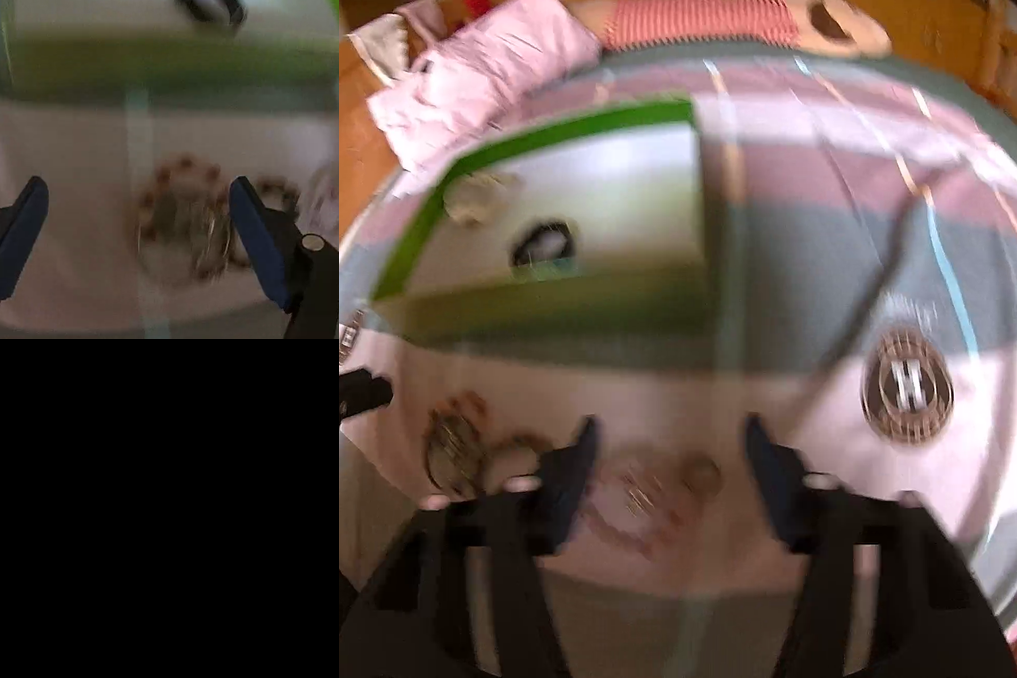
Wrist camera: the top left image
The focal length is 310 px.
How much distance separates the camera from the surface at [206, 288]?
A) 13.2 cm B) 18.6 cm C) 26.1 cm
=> B
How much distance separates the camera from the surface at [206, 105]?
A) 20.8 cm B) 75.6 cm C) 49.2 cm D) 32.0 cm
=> A
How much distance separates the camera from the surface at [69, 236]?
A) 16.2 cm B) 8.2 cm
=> A
